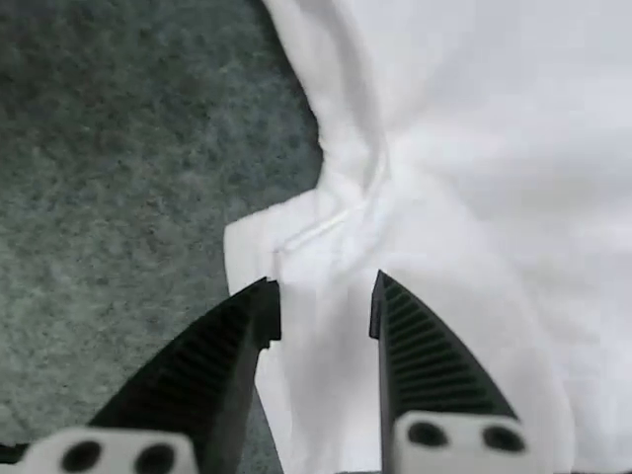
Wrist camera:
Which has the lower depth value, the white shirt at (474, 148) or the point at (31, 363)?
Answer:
The white shirt at (474, 148).
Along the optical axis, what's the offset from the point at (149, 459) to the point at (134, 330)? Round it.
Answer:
0.08 metres.
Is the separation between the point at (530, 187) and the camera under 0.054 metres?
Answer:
No.
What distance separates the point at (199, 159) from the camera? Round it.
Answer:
0.13 metres.
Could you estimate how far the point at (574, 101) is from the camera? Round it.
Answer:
0.12 metres.
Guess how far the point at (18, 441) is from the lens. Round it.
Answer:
0.17 metres.
